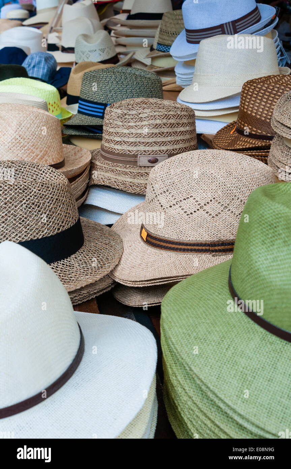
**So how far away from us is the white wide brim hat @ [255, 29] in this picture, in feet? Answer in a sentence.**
The white wide brim hat @ [255, 29] sits about 5.6 ft away.

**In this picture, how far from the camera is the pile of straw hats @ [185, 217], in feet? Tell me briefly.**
Looks like 3.9 ft.

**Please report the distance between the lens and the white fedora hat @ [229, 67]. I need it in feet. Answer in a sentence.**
The depth is 5.1 ft.

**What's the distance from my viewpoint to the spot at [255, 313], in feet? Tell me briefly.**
Roughly 3.2 ft from the viewpoint.

